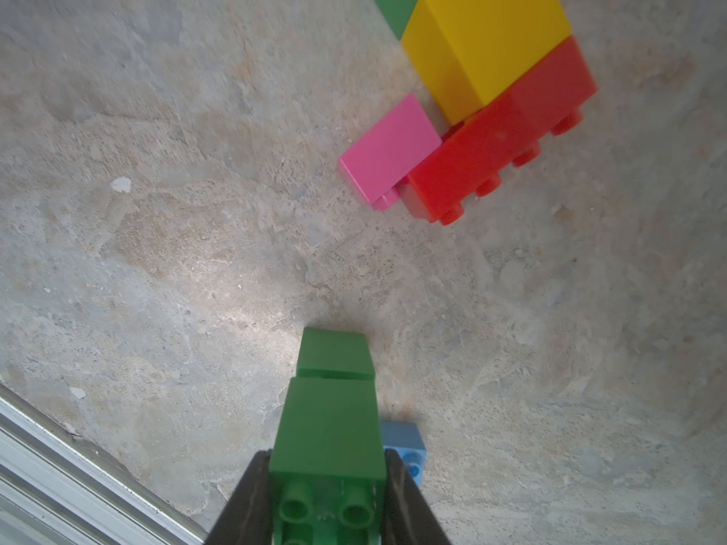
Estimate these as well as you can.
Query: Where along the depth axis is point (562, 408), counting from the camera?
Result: approximately 7.0 inches
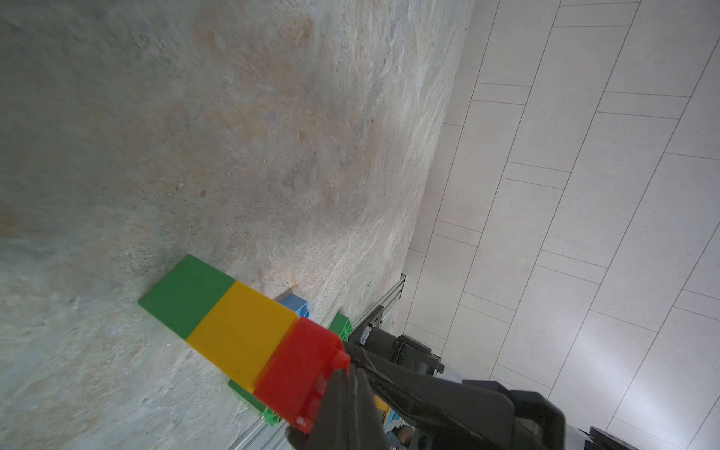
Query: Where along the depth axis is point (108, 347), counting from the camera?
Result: approximately 4.2 inches
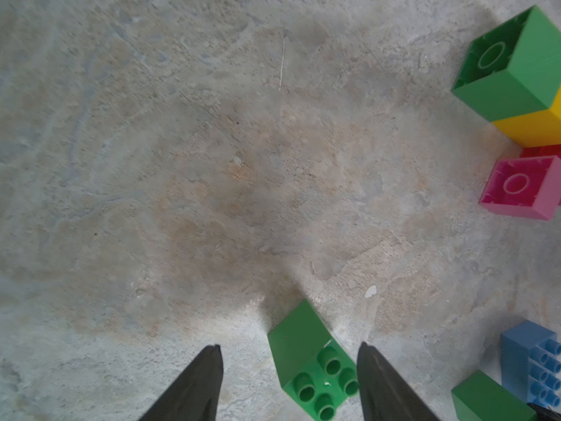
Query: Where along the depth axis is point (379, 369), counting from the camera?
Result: approximately 2.8 inches
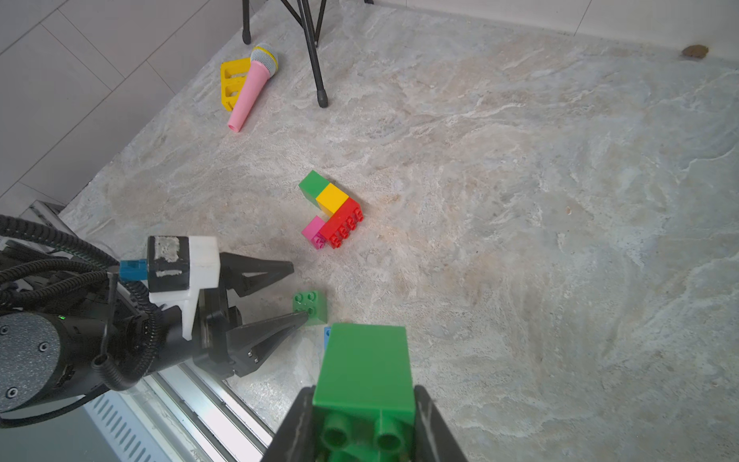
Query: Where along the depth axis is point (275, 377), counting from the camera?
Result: approximately 12.5 inches
